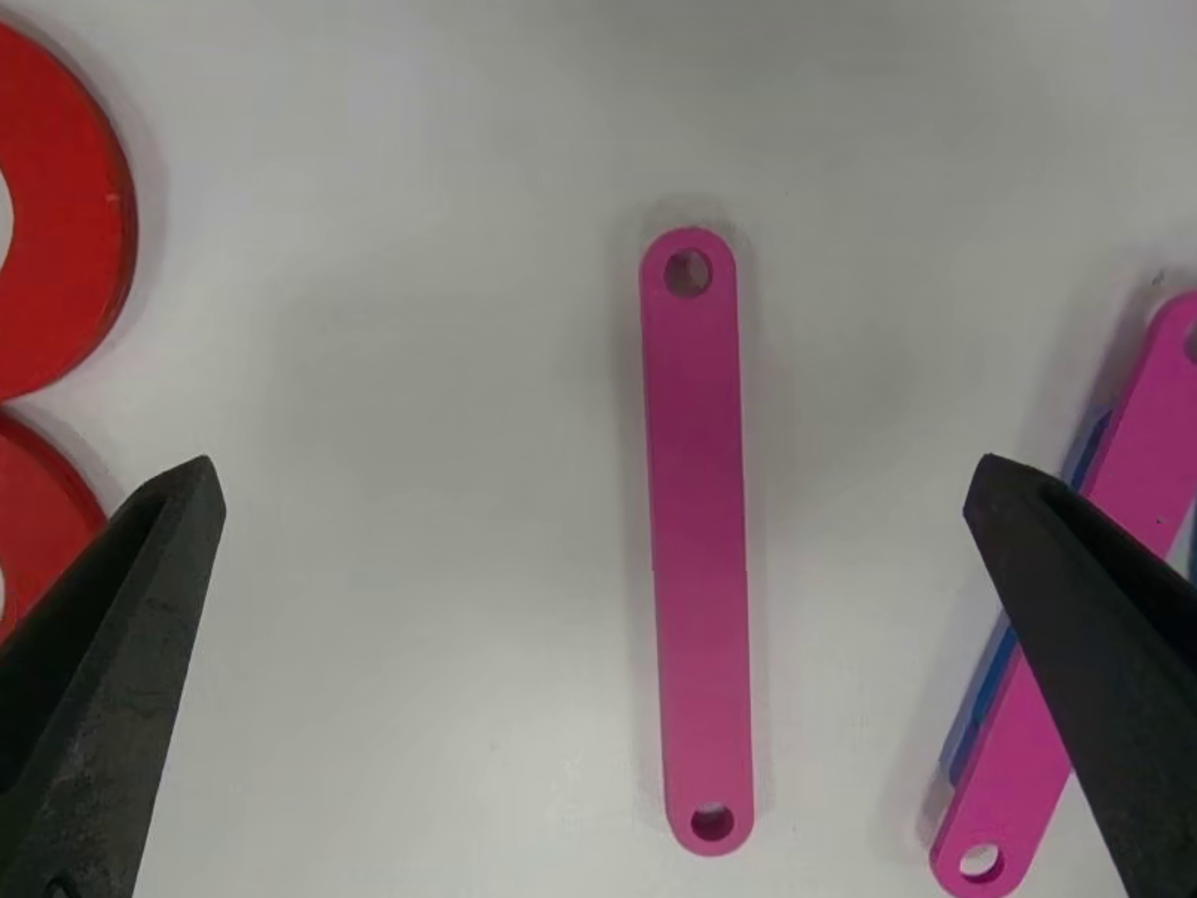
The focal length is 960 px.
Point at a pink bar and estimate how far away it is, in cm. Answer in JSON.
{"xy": [687, 272], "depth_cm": 18.3}
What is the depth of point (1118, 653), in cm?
9.0
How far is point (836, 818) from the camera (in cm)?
20.9
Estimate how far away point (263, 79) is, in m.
0.176
